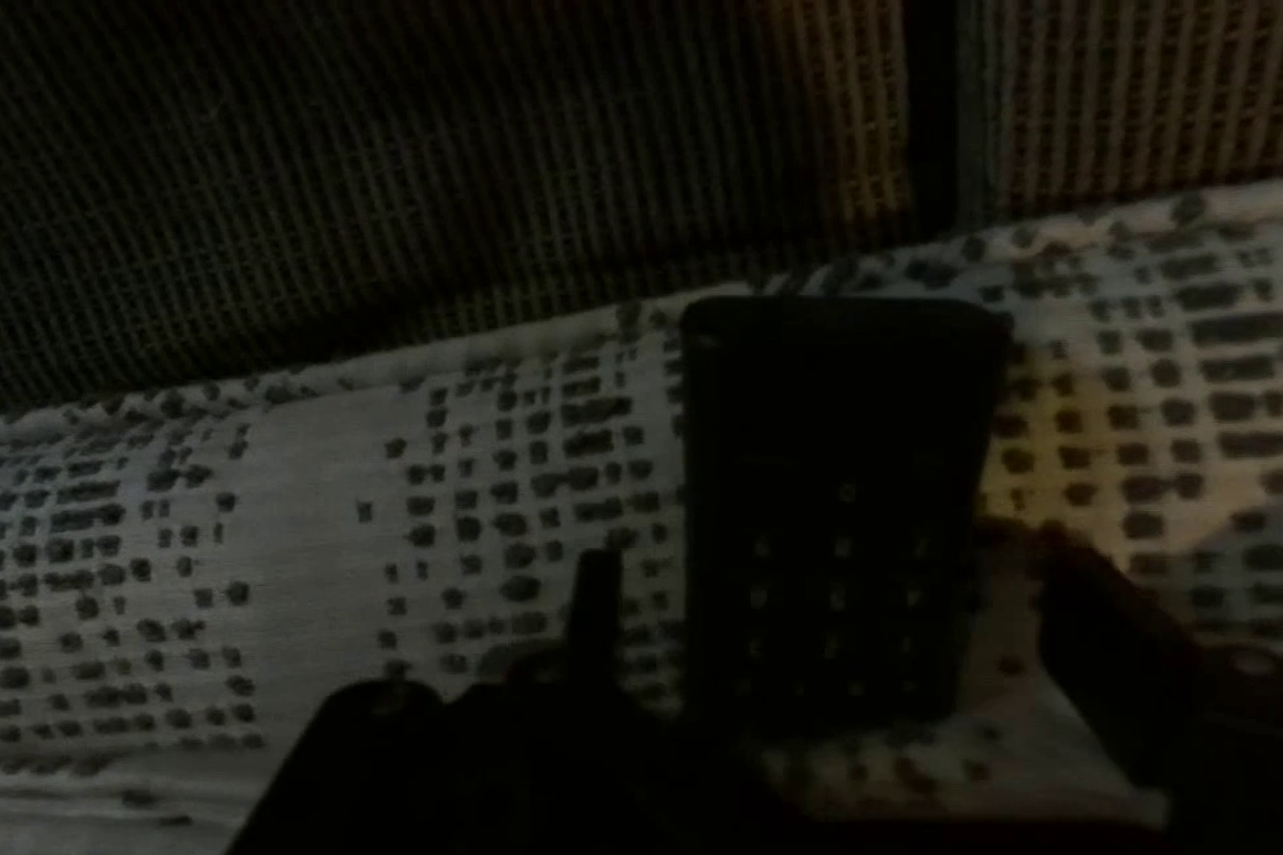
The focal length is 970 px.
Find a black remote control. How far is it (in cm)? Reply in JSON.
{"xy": [841, 435], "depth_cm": 15.3}
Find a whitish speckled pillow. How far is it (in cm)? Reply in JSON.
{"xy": [314, 527], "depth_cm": 19.3}
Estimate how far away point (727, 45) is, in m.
0.205
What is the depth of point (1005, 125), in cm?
19.7
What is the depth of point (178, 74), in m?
0.219
